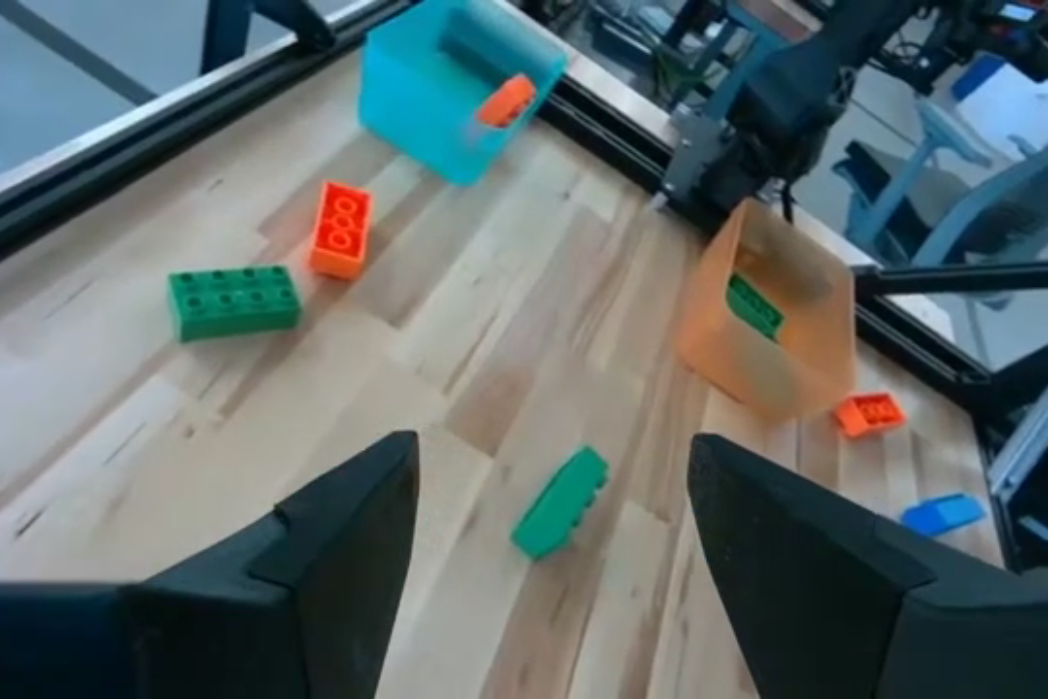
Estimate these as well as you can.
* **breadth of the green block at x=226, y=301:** 4 cm
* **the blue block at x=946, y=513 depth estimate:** 51 cm
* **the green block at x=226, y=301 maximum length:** 6 cm
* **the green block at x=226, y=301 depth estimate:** 34 cm
